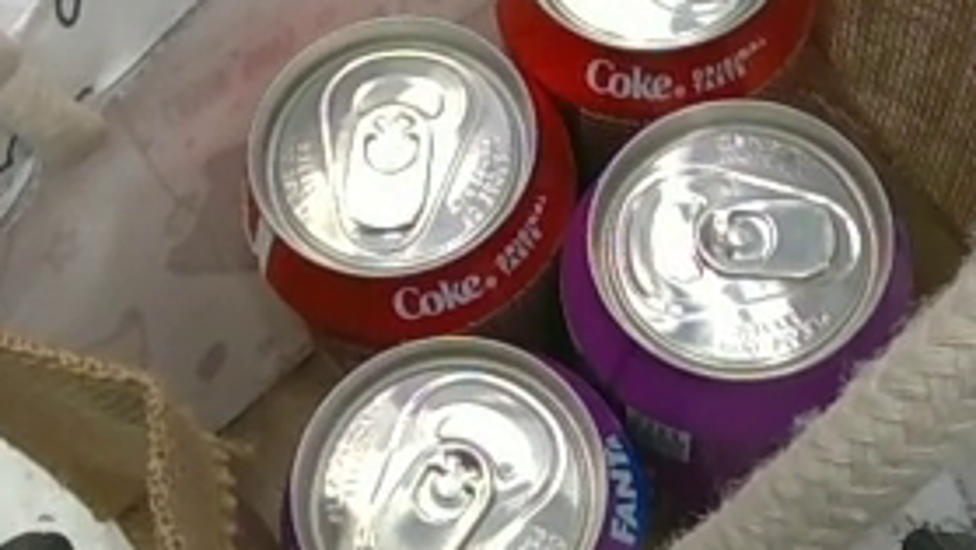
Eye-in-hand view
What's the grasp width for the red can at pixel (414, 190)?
That'd be about 6.1 centimeters.
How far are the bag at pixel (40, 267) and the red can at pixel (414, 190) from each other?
Roughly 7.2 centimeters.
